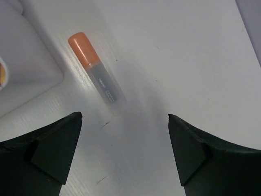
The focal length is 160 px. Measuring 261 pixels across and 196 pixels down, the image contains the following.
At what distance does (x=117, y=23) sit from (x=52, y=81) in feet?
0.379

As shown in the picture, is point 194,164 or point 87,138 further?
point 87,138

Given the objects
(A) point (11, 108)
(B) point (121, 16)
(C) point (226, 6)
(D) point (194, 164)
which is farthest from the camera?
(C) point (226, 6)

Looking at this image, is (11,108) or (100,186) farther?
(100,186)

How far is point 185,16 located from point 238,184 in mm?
235

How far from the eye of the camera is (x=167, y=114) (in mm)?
246

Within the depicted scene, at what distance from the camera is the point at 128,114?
23.6 cm

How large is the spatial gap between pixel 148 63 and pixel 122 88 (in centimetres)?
5.2

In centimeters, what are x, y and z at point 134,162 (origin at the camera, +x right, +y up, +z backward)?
(0.7, -9.8, -24.7)

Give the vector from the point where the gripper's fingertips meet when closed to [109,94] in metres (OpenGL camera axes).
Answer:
(-0.024, 0.024, -0.079)

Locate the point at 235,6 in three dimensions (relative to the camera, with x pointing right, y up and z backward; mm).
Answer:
(160, 142, -242)

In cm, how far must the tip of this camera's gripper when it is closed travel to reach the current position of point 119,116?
8.6

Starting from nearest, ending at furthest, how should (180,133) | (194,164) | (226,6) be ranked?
1. (194,164)
2. (180,133)
3. (226,6)

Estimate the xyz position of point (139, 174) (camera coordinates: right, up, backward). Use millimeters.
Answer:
(13, -117, -250)

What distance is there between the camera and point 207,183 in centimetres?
7.6

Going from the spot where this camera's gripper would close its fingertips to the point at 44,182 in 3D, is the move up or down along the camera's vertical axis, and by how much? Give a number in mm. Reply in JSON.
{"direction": "down", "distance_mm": 29}

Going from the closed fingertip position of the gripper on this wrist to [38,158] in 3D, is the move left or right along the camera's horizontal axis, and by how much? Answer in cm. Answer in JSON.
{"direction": "left", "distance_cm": 4.1}

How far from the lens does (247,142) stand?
0.274 metres

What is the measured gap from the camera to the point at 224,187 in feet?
0.215

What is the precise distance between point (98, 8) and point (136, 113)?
15.3 centimetres

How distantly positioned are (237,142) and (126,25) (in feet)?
0.860

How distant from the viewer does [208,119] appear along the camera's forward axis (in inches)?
10.14

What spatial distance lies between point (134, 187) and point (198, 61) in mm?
219

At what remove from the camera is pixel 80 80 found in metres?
0.221

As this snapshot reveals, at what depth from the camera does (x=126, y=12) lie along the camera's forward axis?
0.220m

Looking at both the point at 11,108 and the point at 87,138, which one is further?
the point at 87,138

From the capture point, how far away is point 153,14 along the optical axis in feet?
0.740
